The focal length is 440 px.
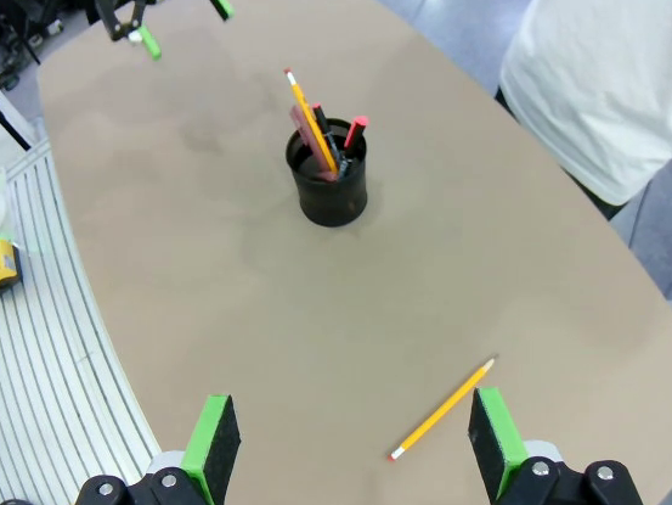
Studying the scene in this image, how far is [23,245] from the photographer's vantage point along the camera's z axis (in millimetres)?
709

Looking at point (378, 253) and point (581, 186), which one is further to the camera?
point (581, 186)

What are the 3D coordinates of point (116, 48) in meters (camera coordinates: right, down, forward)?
(-0.414, -0.390, 0.701)

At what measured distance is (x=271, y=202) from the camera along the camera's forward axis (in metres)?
0.538

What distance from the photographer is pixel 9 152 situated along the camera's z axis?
1.504 meters

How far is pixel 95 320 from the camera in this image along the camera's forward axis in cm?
63.7

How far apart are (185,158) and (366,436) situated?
0.426 metres

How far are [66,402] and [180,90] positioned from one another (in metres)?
0.526

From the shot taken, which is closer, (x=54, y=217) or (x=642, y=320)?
(x=642, y=320)

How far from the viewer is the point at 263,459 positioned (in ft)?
1.383

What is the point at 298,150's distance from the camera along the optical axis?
1.520 ft

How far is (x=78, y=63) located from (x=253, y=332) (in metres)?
0.649

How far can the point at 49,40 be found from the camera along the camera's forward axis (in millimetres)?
2207

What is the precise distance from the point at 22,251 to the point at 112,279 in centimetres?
37.5

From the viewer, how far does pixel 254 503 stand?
403 millimetres

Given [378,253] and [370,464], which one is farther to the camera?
[378,253]

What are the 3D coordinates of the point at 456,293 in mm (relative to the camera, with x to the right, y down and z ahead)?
(134, 45, 476)
